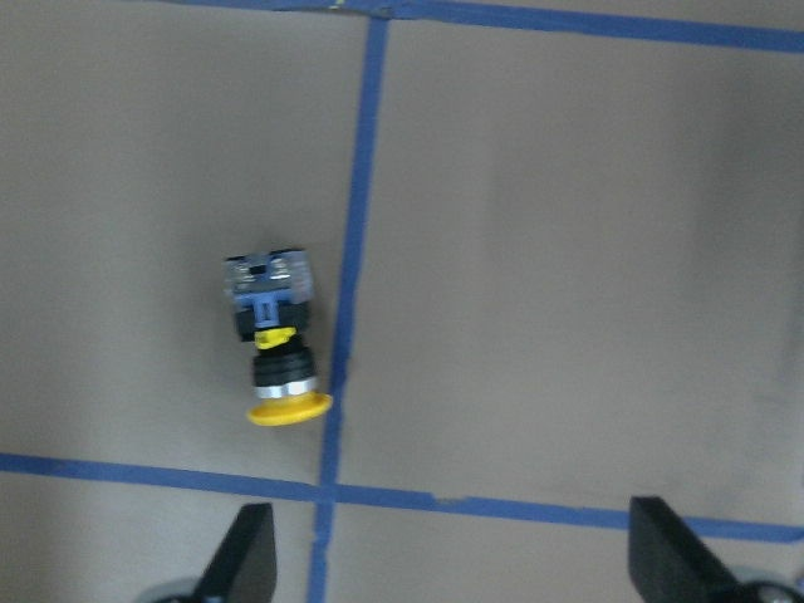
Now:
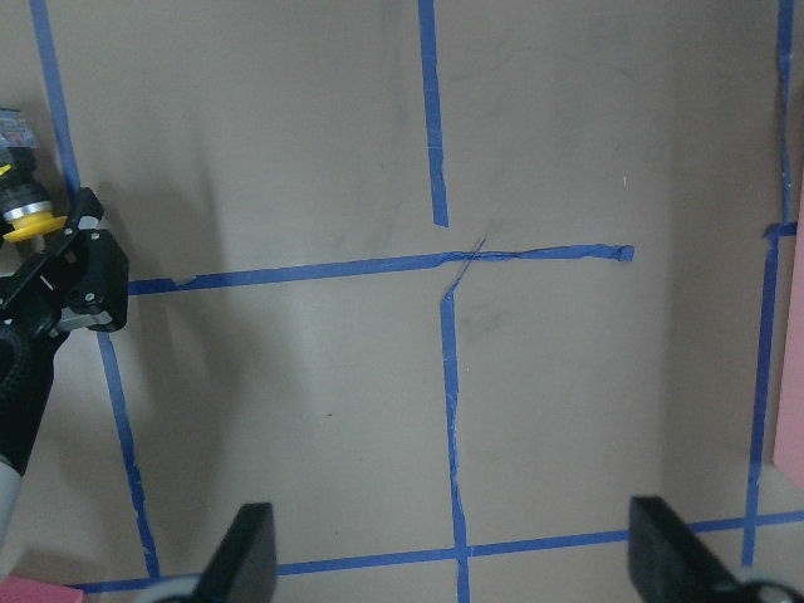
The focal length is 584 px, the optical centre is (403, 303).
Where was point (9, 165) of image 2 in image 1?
[294, 328]
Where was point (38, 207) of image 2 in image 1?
[303, 387]
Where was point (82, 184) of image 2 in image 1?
[353, 352]
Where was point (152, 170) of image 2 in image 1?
[449, 352]
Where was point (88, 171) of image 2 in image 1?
[366, 338]
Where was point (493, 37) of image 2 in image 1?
out of view
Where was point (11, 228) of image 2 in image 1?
[263, 402]
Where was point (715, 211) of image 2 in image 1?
out of view
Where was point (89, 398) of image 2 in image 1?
out of view
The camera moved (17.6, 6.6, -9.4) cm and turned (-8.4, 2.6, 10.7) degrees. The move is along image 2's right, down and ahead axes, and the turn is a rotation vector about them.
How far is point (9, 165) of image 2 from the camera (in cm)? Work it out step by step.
Same point in image 1: (294, 328)
Lens distortion: small
Corrected for the turn = (294, 328) rotated by (8.4, -2.6, -10.7) degrees = (265, 265)
Shift in x = 265 - 9 = 256 px
Pixels from centre = 265 - 403 = -138 px
Depth = (focal length · move right - pixels from centre · move ahead) / shift = (584 · 17.6 - (-138) · (-9.4)) / 256 = (10278.4 - 1297.2) / 256 = 8981.2 / 256 = 35.1 cm
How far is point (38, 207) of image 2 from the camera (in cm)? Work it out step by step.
Same point in image 1: (303, 387)
Lens distortion: small
Corrected for the turn = (303, 387) rotated by (8.4, -2.6, -10.7) degrees = (286, 321)
Shift in x = 286 - 38 = 248 px
Pixels from centre = 286 - 403 = -117 px
Depth = (focal length · move right - pixels from centre · move ahead) / shift = (584 · 17.6 - (-117) · (-9.4)) / 248 = (10278.4 - 1099.8) / 248 = 9178.6 / 248 = 37.0 cm
